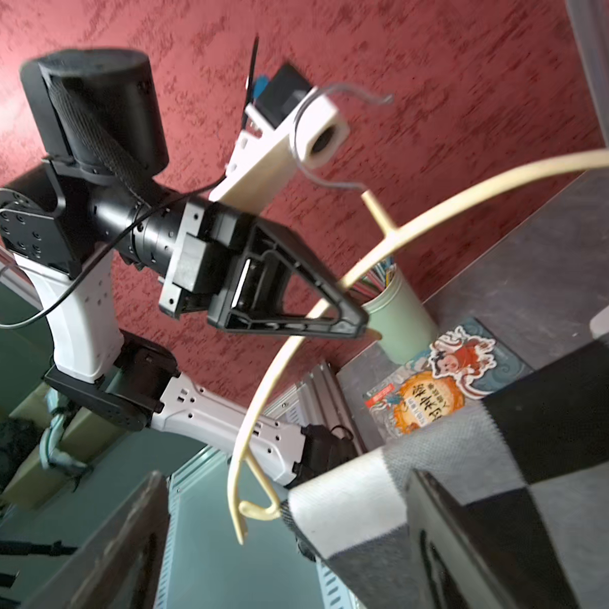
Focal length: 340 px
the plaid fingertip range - 0.185 m
